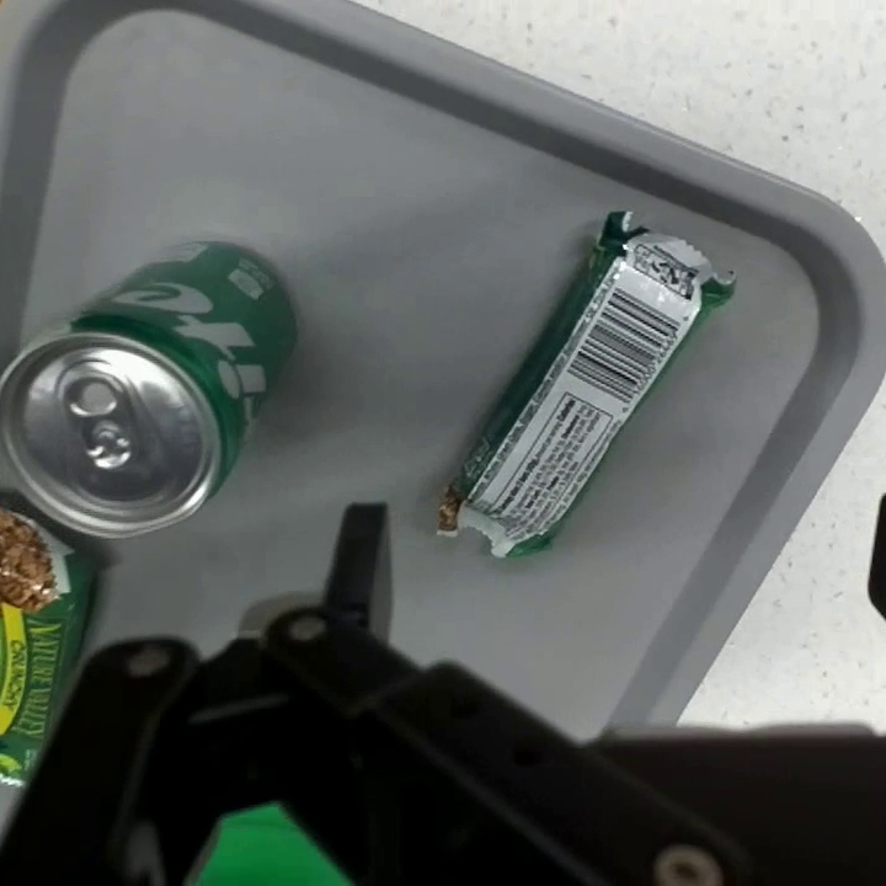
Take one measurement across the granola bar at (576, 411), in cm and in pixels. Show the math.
Real size ≈ 13.2 cm
Opposite edges: (492, 554), (678, 239)
Size in the image = √((678 − 492)² + (554 − 239)²) = 366 px
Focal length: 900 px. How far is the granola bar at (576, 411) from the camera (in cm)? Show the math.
Distance from the camera = focal length × real size ÷ size in the image = 900 × 13.2 ÷ 366 = 32.5 cm
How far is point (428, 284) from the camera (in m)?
0.310
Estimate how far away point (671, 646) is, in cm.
36.7
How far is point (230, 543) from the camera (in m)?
0.351
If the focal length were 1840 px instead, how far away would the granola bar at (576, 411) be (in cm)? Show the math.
Distance from the camera = focal length × real size ÷ size in the image = 1840 × 13.2 ÷ 366 = 66.4 cm
